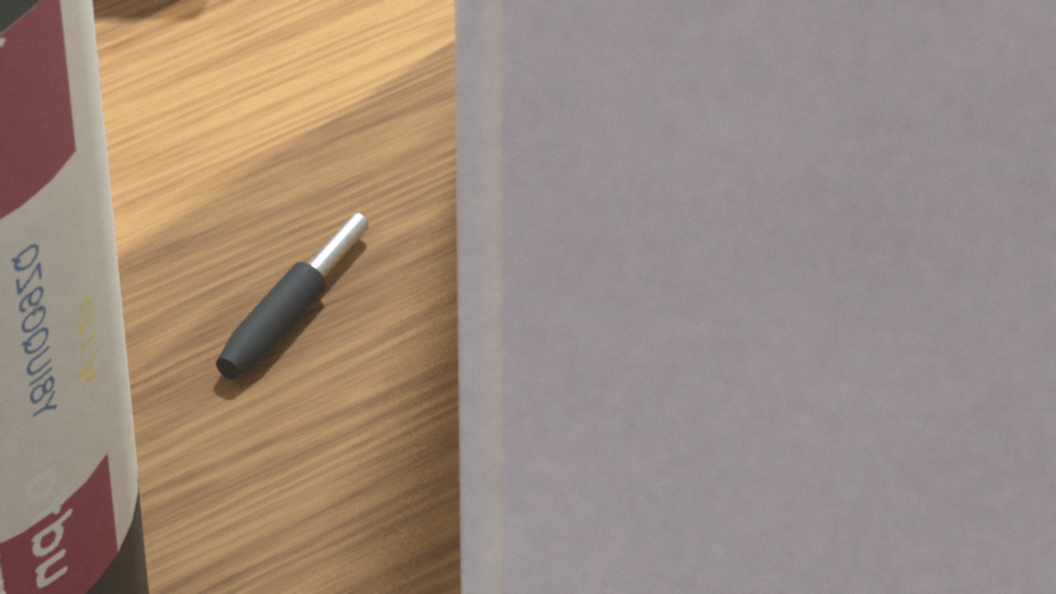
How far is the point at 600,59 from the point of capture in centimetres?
33.4

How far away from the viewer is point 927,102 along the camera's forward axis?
33.7 centimetres

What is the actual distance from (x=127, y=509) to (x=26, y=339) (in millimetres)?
57

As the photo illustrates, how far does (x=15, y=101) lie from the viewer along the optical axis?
0.481 metres

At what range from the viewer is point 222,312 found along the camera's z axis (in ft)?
2.141

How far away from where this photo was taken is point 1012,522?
376 millimetres

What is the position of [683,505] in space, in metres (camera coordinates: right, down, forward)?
(0.016, 0.021, 0.374)

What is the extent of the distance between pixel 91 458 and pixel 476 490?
168 millimetres

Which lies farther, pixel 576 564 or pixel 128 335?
pixel 128 335

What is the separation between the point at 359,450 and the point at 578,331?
273 mm

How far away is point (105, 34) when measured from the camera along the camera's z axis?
71.0 centimetres

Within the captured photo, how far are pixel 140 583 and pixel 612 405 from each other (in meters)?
0.222

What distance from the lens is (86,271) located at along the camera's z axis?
51.5cm

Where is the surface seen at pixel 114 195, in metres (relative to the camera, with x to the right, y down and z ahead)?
(-0.077, -0.019, 0.676)

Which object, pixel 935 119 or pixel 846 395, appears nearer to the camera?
pixel 935 119

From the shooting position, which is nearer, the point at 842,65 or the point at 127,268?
the point at 842,65

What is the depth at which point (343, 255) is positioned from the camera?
25.96 inches
